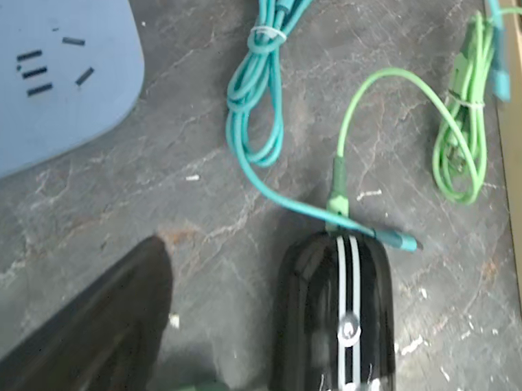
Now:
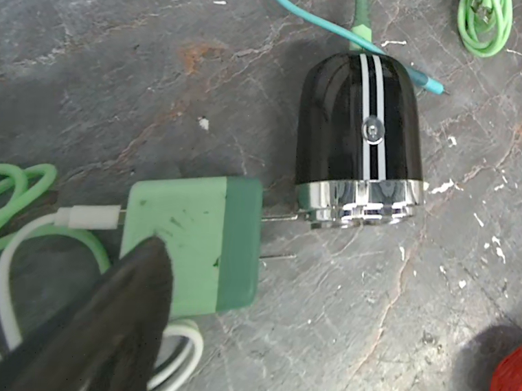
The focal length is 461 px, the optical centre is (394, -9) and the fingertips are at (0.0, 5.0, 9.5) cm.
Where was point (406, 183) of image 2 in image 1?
[379, 383]
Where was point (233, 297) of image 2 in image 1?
out of view
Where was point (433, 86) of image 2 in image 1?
[408, 246]
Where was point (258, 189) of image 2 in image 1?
[229, 390]
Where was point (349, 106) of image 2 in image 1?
[326, 306]
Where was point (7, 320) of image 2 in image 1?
out of view
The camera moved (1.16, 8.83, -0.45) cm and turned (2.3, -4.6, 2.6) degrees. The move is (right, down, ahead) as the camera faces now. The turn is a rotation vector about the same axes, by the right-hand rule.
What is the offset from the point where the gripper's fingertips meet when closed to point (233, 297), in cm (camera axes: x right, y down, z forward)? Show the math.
Same point in image 1: out of view, so can't triangulate
Estimated depth ≈ 16.0 cm
Right of the camera ≈ -5.6 cm
Down from the camera ≈ 9.9 cm
Offset = (right, down, depth) - fingertips = (-5.6, 9.9, 16.0) - (0.0, 5.0, 9.5) = (-5.6, 4.9, 6.5) cm
Between the fingers? no
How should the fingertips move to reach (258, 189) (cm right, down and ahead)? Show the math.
Same point in image 1: (229, 390)
Lens distortion: small
Without the rotation = (229, 390) rotated by (-2.3, 4.6, -2.6) degrees = (283, 420)
Parallax in y = 420 - 189 = 231 px
Pixels from centre = 420 - (-9) = 429 px
Depth = (focal length × move down - pixels from centre × move ahead) / parallax = (461 × 8.83 - 429 × (-0.45)) / 231 = (4070.63 - (-193.05)) / 231 = 4263.68 / 231 = 18.5 cm
Right of the camera ≈ -5.4 cm
Down from the camera ≈ 7.4 cm
Offset = (right, down, depth) - fingertips = (-5.4, 7.4, 18.5) - (0.0, 5.0, 9.5) = (-5.4, 2.4, 9.0) cm
Between the fingers? no
